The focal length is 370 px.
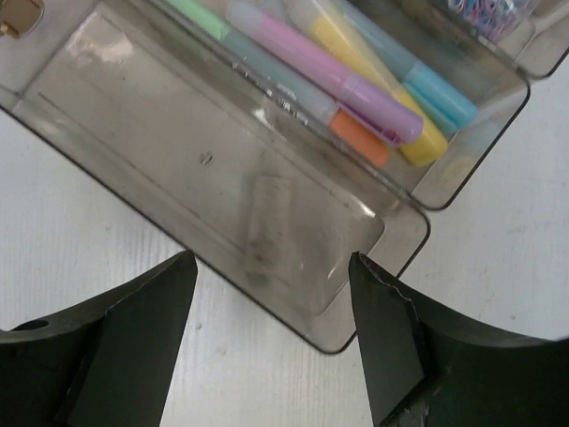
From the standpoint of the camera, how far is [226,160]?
22.0 cm

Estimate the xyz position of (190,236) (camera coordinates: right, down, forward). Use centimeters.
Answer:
(-5.6, 1.3, 21.8)

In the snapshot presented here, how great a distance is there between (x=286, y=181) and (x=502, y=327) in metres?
0.163

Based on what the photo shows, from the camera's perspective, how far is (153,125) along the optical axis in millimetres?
219

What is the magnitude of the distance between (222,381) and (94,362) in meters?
0.161

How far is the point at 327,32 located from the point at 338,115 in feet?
0.141

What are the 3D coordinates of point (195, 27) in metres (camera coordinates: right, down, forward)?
(-0.039, -0.082, 0.163)

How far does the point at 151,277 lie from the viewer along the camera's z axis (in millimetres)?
112

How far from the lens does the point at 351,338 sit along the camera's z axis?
0.161m

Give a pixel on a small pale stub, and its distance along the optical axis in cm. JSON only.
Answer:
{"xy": [268, 219], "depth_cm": 22.0}

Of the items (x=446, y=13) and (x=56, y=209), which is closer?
(x=446, y=13)

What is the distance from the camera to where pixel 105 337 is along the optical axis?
7.7cm

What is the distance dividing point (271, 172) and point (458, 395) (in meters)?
0.175

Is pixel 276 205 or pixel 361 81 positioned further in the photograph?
pixel 276 205

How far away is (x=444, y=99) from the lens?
202mm

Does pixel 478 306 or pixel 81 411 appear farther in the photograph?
pixel 478 306

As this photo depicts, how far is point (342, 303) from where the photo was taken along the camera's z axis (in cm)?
20.2

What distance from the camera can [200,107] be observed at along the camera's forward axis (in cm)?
22.0
